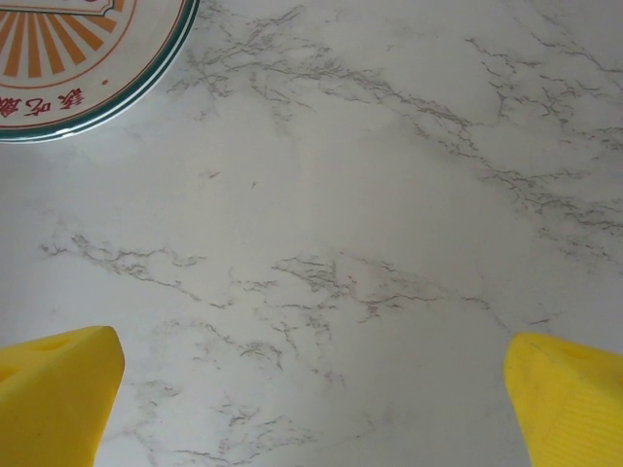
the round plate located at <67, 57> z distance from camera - 222 mm
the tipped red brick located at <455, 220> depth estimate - no tipped red brick visible
